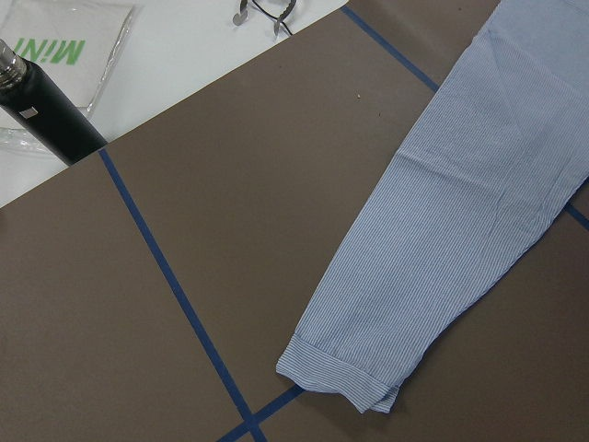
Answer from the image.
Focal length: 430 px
[request] Judging from the image, how far is the spot at pixel <199, 184> from the spot at pixel <149, 43>? Report lengths in centimeters. Just the number.
[reply] 41.4
[request] Let me know how far beyond the spot at pixel <529, 369> the spot at pixel <97, 324> sits along the viewing direction. Report lengths in centimeters. Just the number.
[reply] 7.1
[request] How far into the scene is the spot at pixel <37, 52>, counting from the camera? Report lengths in centimeters. Just the number.
[reply] 81.6
[request] Which is the more faraway one, the spot at pixel <199, 184> or the spot at pixel <354, 411>?
[reply] spot at pixel <199, 184>
[request] Tell me the distance from the viewpoint to the spot at pixel <570, 65>. Report lengths in centimeters. Just the number.
[reply] 53.4
[request] What's the z-distance of the spot at pixel <149, 43> from the camera? Report lengths in centimeters. Just the number.
[reply] 79.2
